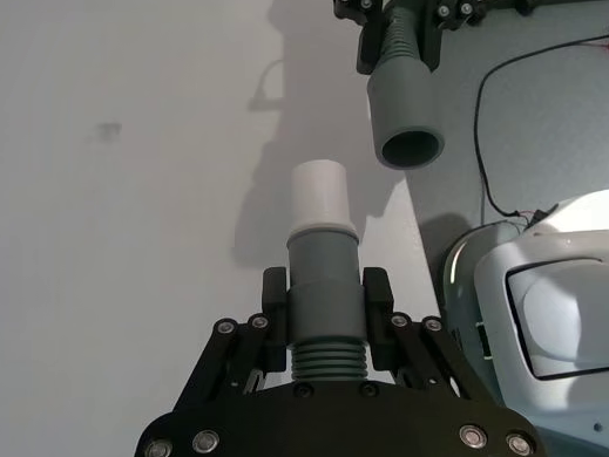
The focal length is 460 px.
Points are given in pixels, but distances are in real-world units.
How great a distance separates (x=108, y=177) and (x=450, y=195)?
0.801 meters

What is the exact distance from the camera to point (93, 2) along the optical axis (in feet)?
1.247

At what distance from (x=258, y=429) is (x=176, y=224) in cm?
21.9

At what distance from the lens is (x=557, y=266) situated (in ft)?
2.206

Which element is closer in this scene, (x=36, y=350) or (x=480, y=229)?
(x=36, y=350)

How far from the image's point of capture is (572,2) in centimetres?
115.3

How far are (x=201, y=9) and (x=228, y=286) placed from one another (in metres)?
0.225

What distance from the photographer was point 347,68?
0.340 metres

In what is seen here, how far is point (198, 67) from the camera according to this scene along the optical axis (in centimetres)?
35.0

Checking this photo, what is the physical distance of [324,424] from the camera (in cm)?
11.6

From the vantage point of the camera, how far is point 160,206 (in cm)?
31.8

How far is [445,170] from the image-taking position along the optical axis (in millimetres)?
1011

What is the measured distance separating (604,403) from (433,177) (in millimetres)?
545

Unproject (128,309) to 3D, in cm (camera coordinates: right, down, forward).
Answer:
(-11.1, 5.2, 29.2)

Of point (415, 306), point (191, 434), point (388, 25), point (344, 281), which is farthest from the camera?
point (415, 306)

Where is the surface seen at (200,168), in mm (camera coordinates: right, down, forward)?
(-73, -42, 325)

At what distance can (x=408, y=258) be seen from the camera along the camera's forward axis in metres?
0.287

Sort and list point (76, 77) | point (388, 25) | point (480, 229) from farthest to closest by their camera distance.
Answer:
1. point (480, 229)
2. point (76, 77)
3. point (388, 25)

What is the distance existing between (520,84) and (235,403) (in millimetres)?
1155

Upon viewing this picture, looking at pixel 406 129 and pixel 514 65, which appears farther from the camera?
pixel 514 65

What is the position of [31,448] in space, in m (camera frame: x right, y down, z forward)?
(-0.156, 0.125, 0.261)

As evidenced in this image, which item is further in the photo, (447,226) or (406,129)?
(447,226)

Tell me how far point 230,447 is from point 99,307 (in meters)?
0.214
